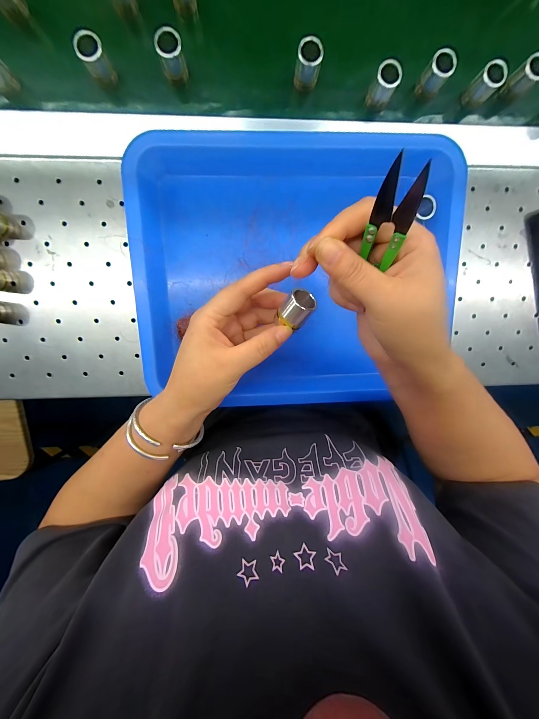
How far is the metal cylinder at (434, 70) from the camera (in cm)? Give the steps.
Edge pixels: (453, 49), (422, 97)
Physical span ≈ 5.7 cm
Span in pixels = √((453 - 422)² + (97 - 49)²) = 57 px
Focal length ≈ 260 px
Distance = focal length × physical span / span in pixels = 260 × 5.7 / 57 = 26.0 cm
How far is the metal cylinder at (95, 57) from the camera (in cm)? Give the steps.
Edge pixels: (81, 28), (108, 86)
Physical span ≈ 5.8 cm
Span in pixels = √((108 - 81)² + (86 - 28)²) = 64 px
Distance = focal length × physical span / span in pixels = 260 × 5.8 / 64 = 23.6 cm
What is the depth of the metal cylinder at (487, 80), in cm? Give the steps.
Edge pixels: (504, 60), (464, 106)
Physical span ≈ 6.2 cm
Span in pixels = √((504 - 464)² + (106 - 60)²) = 61 px
Distance = focal length × physical span / span in pixels = 260 × 6.2 / 61 = 26.4 cm
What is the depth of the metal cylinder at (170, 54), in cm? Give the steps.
Edge pixels: (164, 25), (176, 83)
Physical span ≈ 5.5 cm
Span in pixels = √((176 - 164)² + (83 - 25)²) = 59 px
Distance = focal length × physical span / span in pixels = 260 × 5.5 / 59 = 24.2 cm
